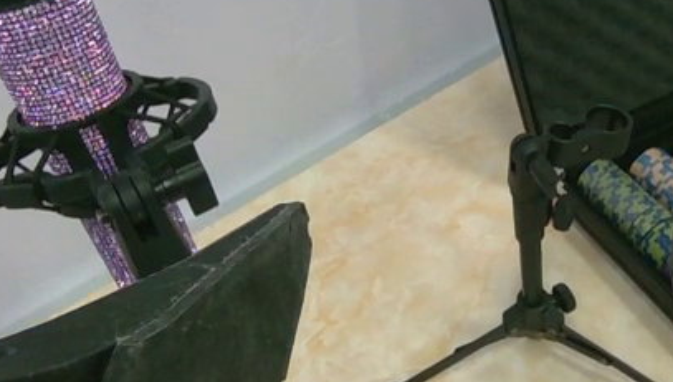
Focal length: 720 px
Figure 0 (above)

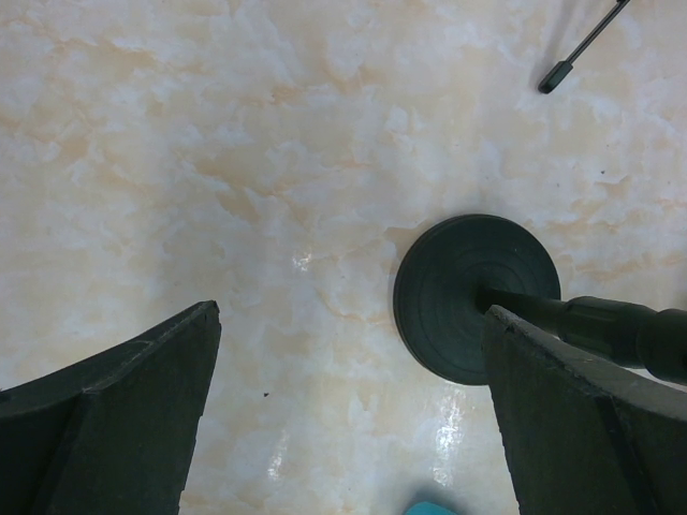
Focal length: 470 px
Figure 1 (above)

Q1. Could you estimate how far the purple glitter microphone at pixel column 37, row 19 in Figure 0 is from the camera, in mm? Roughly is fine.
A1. 281

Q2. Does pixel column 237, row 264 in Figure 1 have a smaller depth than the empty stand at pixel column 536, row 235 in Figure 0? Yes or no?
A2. yes

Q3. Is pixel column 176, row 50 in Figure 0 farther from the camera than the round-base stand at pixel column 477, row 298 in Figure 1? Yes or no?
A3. yes

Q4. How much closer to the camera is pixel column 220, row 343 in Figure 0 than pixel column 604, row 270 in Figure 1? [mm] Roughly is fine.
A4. 208

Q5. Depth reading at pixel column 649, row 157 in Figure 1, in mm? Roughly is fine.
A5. 321

